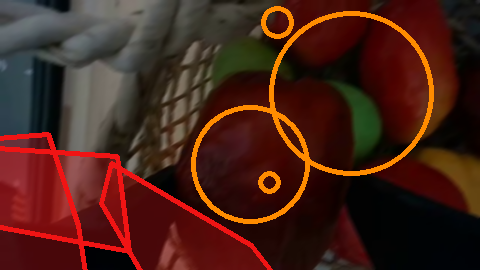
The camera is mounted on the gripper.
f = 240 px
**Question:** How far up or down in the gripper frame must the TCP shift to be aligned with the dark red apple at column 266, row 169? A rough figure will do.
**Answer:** 2 centimeters up

